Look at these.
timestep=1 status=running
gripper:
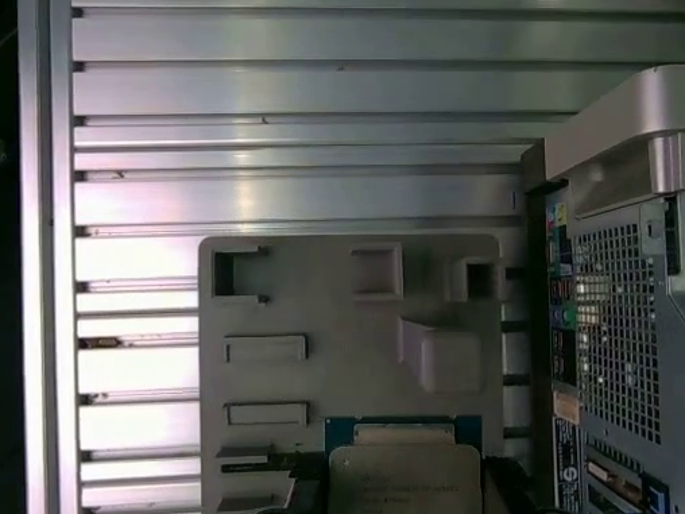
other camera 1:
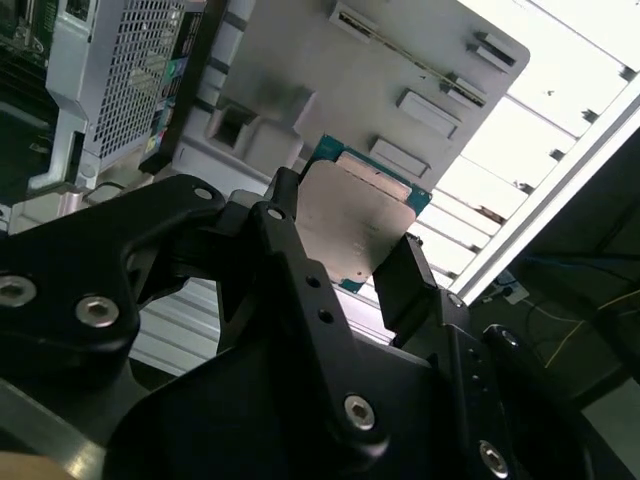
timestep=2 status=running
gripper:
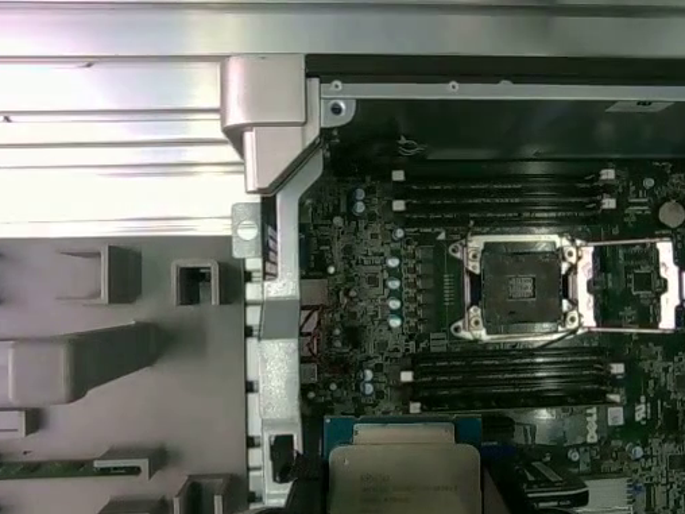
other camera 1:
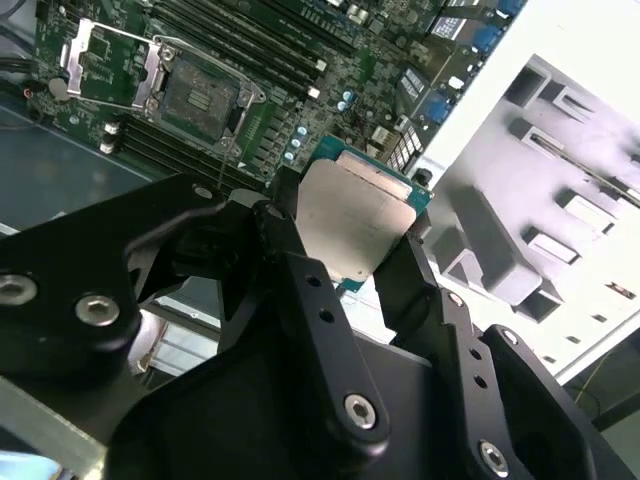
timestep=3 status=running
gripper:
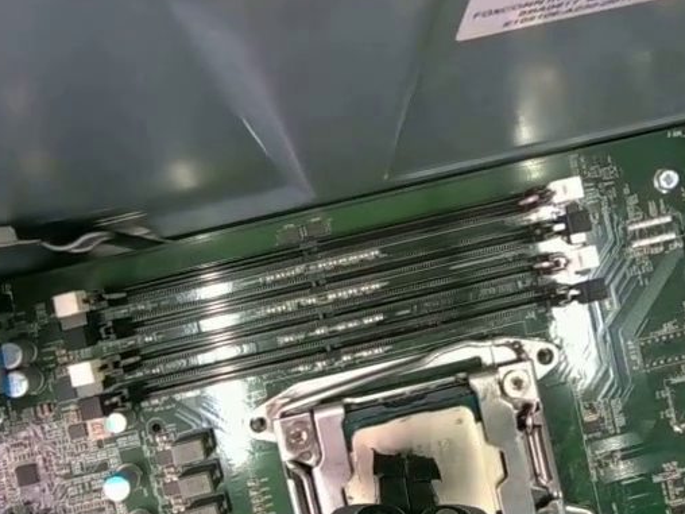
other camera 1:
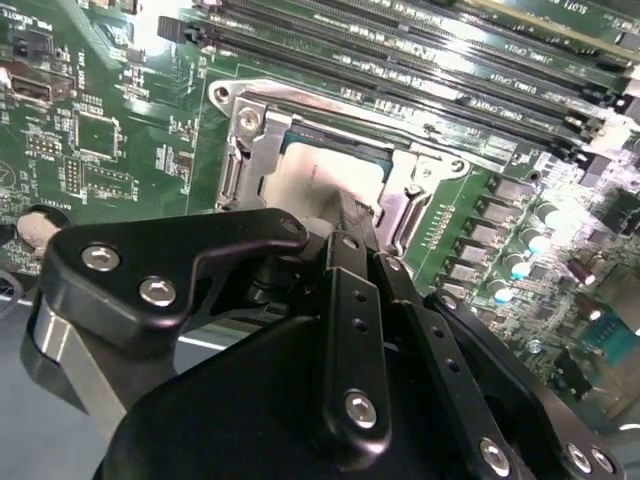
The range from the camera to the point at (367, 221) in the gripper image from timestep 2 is 14.8 in.
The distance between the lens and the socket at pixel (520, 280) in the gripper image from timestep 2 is 14.7 in.
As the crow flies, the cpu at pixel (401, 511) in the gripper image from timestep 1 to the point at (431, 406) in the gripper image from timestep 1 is 9.6 in.
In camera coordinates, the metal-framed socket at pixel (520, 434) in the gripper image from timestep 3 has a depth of 6.5 in.
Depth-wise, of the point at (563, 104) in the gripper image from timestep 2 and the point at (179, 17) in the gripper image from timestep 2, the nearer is the point at (563, 104) in the gripper image from timestep 2.
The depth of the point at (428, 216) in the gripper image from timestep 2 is 14.8 in.
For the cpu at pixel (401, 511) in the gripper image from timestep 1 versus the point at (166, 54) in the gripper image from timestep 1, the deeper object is the point at (166, 54) in the gripper image from timestep 1.
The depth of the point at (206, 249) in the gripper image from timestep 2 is 15.2 in.
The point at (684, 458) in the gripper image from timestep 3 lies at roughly 6.6 in from the camera.
